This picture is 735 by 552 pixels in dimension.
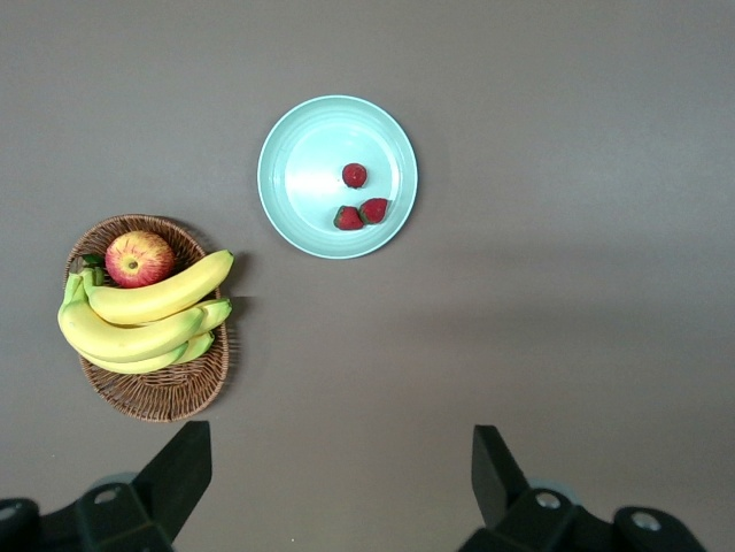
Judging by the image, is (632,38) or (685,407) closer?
(632,38)

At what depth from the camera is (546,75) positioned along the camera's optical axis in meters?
0.546

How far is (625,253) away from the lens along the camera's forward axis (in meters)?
0.579

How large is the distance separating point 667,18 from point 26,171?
0.830 m

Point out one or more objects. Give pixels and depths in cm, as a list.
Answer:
- plate (302,173): 56.7 cm
- strawberry (355,175): 54.4 cm

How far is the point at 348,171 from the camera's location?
1.785 ft

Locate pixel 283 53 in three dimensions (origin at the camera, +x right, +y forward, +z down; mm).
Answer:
(-109, 550, -282)

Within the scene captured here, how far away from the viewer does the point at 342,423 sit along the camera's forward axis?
0.626 meters

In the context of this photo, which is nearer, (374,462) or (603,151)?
(603,151)

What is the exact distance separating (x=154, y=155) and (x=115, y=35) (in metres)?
0.152

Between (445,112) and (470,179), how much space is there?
90 millimetres

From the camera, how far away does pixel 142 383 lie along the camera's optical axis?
2.006 ft

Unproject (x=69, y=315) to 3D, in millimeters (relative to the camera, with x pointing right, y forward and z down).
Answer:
(-353, 517, 41)

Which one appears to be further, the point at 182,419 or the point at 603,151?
the point at 182,419

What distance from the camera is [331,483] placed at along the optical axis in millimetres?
642

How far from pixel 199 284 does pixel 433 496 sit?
1.444 feet

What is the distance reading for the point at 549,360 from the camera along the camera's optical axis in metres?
0.605

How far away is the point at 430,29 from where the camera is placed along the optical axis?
21.31 inches
